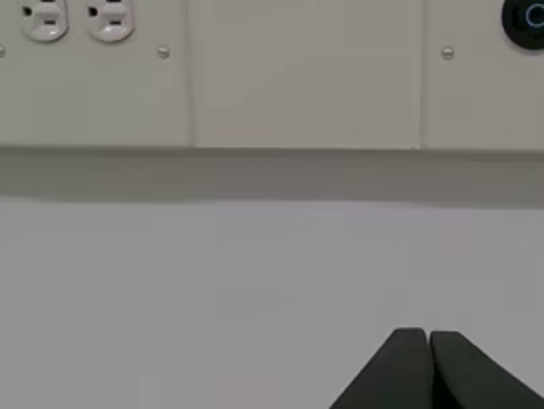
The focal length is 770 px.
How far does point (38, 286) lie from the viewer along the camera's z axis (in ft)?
1.85

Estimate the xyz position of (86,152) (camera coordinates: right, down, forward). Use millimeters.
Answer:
(-120, -34, 526)

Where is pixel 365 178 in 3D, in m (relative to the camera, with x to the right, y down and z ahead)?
(0.063, -0.017, 0.515)

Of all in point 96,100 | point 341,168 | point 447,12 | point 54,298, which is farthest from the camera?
point 54,298

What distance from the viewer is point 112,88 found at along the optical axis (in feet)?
1.53

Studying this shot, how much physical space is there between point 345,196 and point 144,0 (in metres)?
0.18

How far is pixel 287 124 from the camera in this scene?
0.47 metres

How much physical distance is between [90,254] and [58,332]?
0.07 m

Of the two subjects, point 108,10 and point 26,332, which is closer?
point 108,10

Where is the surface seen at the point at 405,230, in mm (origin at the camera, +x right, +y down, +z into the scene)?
(92, 18, 524)

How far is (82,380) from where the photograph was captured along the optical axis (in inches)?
23.05

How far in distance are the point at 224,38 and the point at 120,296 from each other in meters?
0.21

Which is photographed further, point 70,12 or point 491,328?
point 491,328

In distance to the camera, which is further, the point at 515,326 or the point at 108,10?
the point at 515,326

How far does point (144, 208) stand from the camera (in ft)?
1.76

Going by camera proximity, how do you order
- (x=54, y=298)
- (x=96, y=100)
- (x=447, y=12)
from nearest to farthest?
(x=447, y=12) < (x=96, y=100) < (x=54, y=298)

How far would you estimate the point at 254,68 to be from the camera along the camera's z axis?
1.493 ft

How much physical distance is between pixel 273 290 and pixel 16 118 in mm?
201

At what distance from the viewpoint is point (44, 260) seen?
55.6 centimetres

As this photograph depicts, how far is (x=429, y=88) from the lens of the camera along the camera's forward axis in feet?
1.48

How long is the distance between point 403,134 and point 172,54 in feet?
0.47

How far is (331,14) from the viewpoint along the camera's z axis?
1.445ft

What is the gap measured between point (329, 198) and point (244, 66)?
0.12 metres
